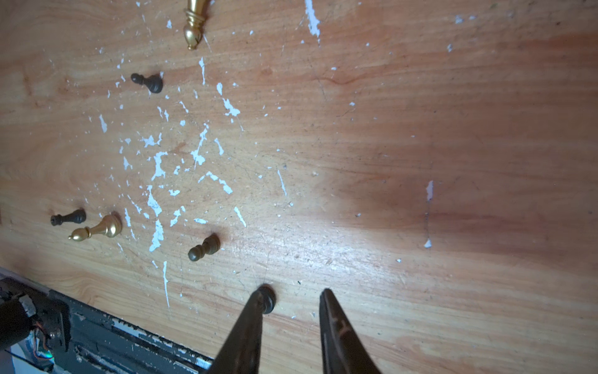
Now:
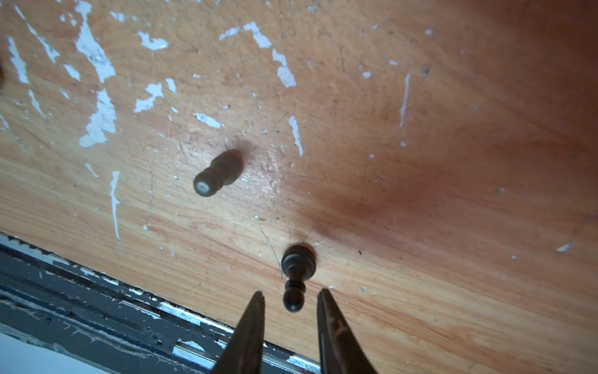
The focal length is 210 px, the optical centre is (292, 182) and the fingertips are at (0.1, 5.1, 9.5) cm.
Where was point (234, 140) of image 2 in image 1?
[213, 227]
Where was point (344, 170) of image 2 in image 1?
[268, 228]
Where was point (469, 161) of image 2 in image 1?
[330, 203]
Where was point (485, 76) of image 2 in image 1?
[312, 158]
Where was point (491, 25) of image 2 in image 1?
[302, 138]
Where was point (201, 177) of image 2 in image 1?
[191, 250]
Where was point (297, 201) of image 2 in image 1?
[252, 254]
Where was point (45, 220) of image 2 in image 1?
[135, 303]
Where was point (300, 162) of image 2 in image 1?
[246, 230]
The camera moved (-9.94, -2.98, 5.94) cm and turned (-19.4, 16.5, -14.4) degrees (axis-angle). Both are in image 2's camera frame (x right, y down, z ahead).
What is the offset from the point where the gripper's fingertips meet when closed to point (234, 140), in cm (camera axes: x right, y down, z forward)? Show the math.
In image 1: (213, 227)
Lens distortion: small
Corrected for the turn = (213, 227) rotated by (19.4, -16.5, 14.4) degrees = (132, 123)
Shift in x = 132 − 234 = -102 px
Pixels from centre = 132 − 292 = -160 px
Depth = (focal length × move right − pixels from centre × move ahead) / shift = (210 × (-9.94) − (-160) × 5.94) / (-102) = (-2087.4 − (-950.4)) / (-102) = -1137 / (-102) = 11.1 cm
Right of the camera = (x − centre x) × depth / focal length = (234 − 292) × 11.1 / 210 = -3.1 cm
Down from the camera = (y − centre y) × depth / focal length = (140 − 182) × 11.1 / 210 = -2.2 cm
Offset = (right, down, depth) − fingertips = (-3.1, -2.2, 11.1) − (0.1, 5.1, 9.5) = (-3.2, -7.3, 1.6) cm
Between the fingers? no
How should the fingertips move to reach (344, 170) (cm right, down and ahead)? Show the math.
In image 1: (268, 228)
Lens distortion: small
Corrected for the turn = (268, 228) rotated by (19.4, -16.5, 14.4) degrees = (201, 141)
Shift in x = 201 − 344 = -143 px
Pixels from centre = 201 − 292 = -91 px
Depth = (focal length × move right − pixels from centre × move ahead) / shift = (210 × (-9.94) − (-91) × 5.94) / (-143) = (-2087.4 − (-540.54)) / (-143) = -1546.86 / (-143) = 10.8 cm
Right of the camera = (x − centre x) × depth / focal length = (344 − 292) × 10.8 / 210 = 2.7 cm
Down from the camera = (y − centre y) × depth / focal length = (170 − 182) × 10.8 / 210 = -0.6 cm
Offset = (right, down, depth) − fingertips = (2.7, -0.6, 10.8) − (0.1, 5.1, 9.5) = (2.6, -5.7, 1.3) cm
Between the fingers? no
